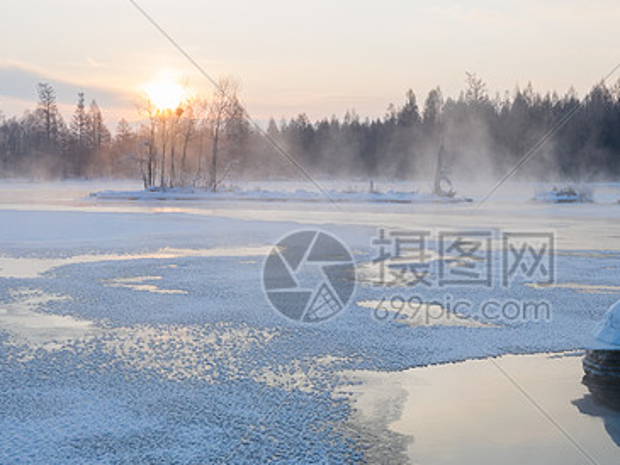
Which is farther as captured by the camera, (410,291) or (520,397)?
(410,291)

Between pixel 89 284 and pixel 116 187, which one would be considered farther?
pixel 116 187

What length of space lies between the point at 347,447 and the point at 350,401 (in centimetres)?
116

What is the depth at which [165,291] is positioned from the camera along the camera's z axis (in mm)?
12611

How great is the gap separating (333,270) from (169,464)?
9.95 metres

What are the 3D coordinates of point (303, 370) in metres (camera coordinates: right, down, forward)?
(-0.05, 1.30, 7.69)

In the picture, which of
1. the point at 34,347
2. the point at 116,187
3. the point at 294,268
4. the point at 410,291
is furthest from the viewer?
the point at 116,187

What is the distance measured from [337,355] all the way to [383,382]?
1133mm

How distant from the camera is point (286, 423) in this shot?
605cm

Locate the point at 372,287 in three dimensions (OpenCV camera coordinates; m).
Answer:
(1.01, 0.88, 12.92)

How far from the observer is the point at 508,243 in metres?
20.3

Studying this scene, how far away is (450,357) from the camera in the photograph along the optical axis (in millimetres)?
8235

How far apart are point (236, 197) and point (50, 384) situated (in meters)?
44.6

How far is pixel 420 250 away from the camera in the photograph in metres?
18.9

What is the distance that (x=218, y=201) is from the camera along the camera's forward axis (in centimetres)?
4812

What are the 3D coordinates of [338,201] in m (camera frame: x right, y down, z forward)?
(1.70, -1.72, 46.39)

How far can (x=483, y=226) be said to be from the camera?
26.4m

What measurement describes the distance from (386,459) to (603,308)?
6620mm

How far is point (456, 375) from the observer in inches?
296

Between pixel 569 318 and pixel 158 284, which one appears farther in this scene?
pixel 158 284

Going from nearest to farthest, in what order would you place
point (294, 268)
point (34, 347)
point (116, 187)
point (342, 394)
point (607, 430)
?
point (607, 430) → point (342, 394) → point (34, 347) → point (294, 268) → point (116, 187)

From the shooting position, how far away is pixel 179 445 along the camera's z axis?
5636 mm

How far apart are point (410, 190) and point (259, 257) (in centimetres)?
4285
